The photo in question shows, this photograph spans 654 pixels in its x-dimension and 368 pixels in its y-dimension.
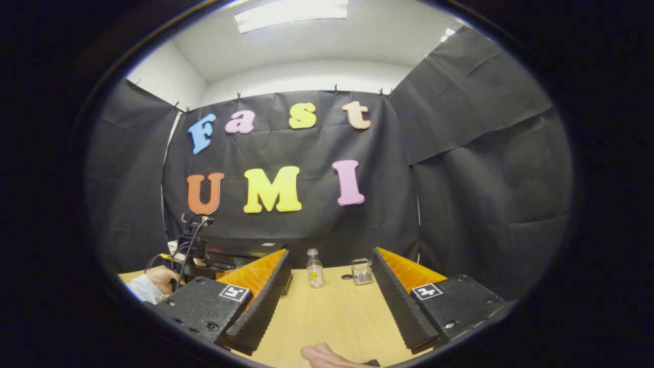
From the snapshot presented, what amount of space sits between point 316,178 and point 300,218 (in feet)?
0.963

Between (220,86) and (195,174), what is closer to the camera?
(195,174)

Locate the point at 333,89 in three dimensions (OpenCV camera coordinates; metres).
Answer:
(0.045, -0.990, 1.226)

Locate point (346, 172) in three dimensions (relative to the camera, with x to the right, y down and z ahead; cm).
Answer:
(11.4, -10.5, 101.3)

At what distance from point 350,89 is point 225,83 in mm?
1745

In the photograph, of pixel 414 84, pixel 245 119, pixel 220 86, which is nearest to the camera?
pixel 414 84

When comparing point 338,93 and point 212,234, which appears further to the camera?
point 338,93

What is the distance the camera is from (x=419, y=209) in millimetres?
905

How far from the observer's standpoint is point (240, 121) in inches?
40.05

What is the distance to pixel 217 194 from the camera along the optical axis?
898mm

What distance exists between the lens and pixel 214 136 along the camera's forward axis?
0.972m

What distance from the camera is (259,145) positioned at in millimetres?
1000

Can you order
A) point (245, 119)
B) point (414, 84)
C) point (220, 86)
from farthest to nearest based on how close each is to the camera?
point (220, 86) → point (245, 119) → point (414, 84)

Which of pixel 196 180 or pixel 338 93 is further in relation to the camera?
pixel 338 93

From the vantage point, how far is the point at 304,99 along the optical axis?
3.732 ft

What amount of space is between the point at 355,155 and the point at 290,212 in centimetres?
57.8

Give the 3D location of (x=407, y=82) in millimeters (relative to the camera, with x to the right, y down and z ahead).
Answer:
(605, -909, 886)

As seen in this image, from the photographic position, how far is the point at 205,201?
87.5 centimetres

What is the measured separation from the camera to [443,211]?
704 mm

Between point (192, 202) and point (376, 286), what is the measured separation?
1.230 m

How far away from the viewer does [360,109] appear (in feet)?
3.747

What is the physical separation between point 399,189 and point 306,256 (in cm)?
73.9

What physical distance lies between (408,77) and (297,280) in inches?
64.07
